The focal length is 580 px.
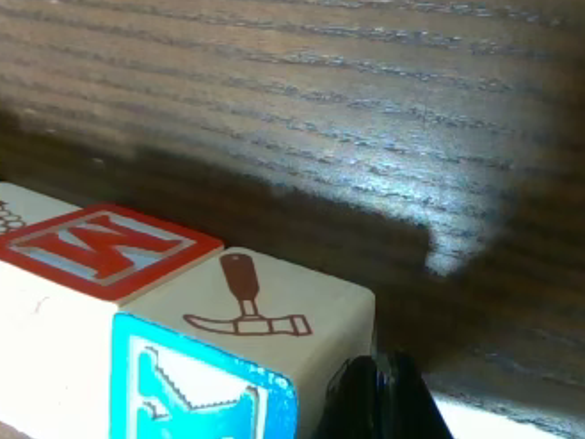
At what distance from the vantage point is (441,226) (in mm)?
90

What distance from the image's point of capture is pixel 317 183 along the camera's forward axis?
9.9 centimetres

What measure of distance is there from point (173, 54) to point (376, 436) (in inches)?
2.88

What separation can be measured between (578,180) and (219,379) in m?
0.057

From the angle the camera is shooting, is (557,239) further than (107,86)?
No

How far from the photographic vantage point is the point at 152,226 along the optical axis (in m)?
0.113

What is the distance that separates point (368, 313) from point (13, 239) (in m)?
0.061

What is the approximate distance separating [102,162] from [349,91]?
0.184 feet

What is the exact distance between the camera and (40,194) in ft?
0.431

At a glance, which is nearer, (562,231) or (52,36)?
(562,231)

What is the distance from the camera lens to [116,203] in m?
0.122

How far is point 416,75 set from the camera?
0.281 feet

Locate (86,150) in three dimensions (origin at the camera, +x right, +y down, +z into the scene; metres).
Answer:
(-0.041, -0.014, 0.122)

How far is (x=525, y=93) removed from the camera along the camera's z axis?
3.09 inches

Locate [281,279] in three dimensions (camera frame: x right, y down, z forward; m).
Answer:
(-0.001, 0.010, 0.099)

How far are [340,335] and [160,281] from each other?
1.18 inches

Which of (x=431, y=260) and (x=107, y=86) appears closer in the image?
(x=431, y=260)

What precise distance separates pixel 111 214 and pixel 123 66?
0.028 m

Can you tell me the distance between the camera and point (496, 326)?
0.294ft

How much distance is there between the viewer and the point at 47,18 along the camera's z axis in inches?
4.64

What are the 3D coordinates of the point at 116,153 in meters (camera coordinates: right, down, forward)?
(-0.034, -0.013, 0.118)
